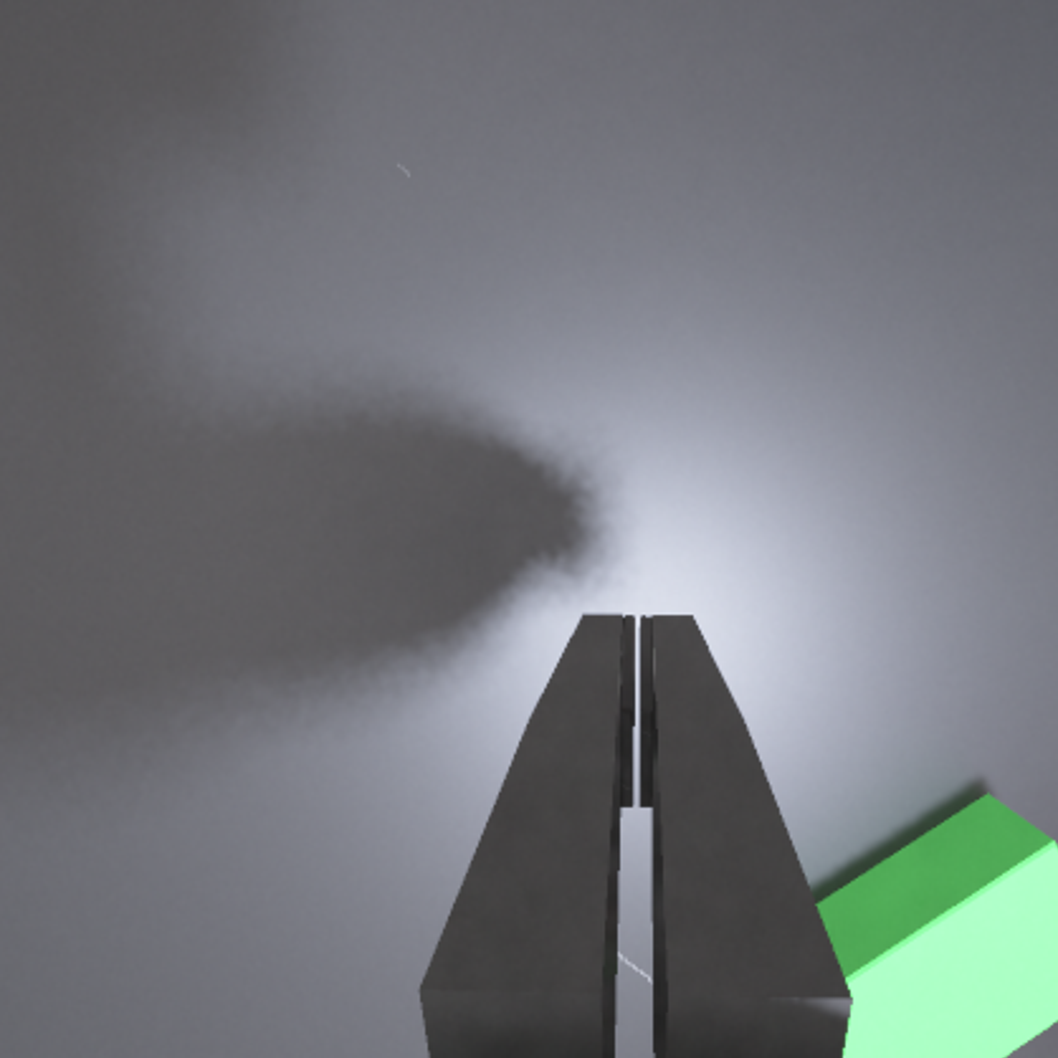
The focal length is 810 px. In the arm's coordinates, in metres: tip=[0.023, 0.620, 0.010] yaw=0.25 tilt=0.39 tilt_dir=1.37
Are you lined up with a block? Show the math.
Block: pixel (958, 955)
Going straight down, the gripper lands at: (587, 583)
Gap right in the image ≈ 0.085 m
Gap up in the image ≈ -0.085 m
Image right, in the arm's axes = (cos(yaw), sin(yaw)) = (cos(0.25), sin(0.25)) = (0.969, 0.247)
Image up, in the arm's axes = (-sin(yaw), cos(yaw)) = (-0.247, 0.969)
Move = gap right × image right + gap up × image up = 0.085 × (0.969, 0.247) + (-0.085) × (-0.247, 0.969) = (0.103, -0.061) m
New position = tip + move = (0.023, 0.620) + (0.103, -0.061) = (0.126, 0.559) m
Distance to move = √(0.103² + (-0.061)²) = 0.120 m
Lined up (within 0.02 m)? 0.120 ≥ 0.02, so no
